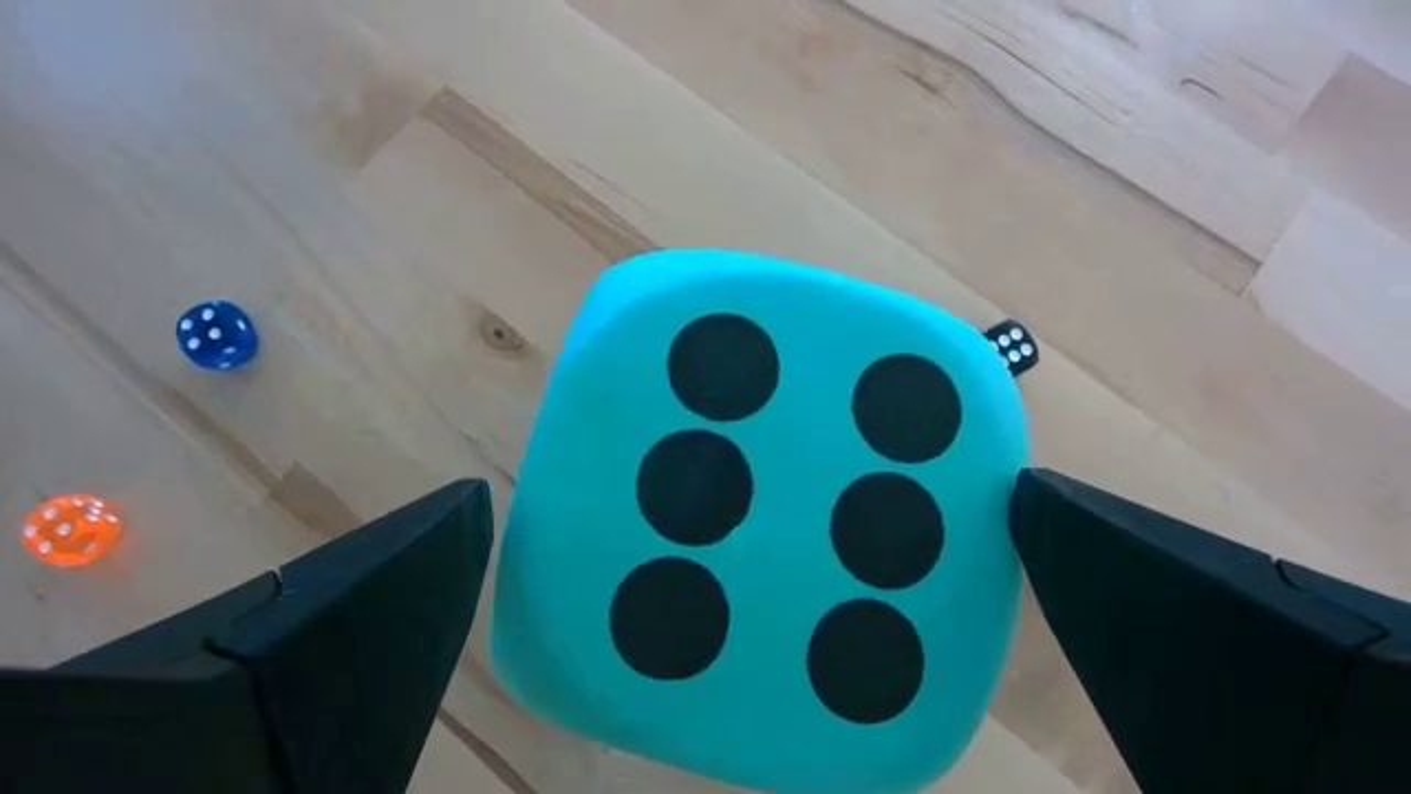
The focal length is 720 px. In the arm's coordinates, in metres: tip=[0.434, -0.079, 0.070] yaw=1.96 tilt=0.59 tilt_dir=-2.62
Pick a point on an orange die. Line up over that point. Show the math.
Orange die: at (71, 530)
Spot straight below the gripper: (771, 516)
Gap right in the picture ≈ -0.178 m
Gap up in the picture ≈ -0.001 m
Picture right, in the arm's axes = (cos(yaw), sin(yaw)) = (cos(1.96), sin(1.96)) = (-0.379, 0.925)
Picture up, in the arm's axes = (-sin(yaw), cos(yaw)) = (-0.925, -0.379)
Move = gap right × picture right + gap up × picture up = -0.178 × (-0.379, 0.925) + (-0.001) × (-0.925, -0.379) = (0.068, -0.164) m
New position = tip + move = (0.434, -0.079) + (0.068, -0.164) = (0.502, -0.243) m
Length of the move = √(0.068² + (-0.164)²) = 0.178 m
Lined up before the move (within 0.02 m)? 0.178 ≥ 0.02, so no
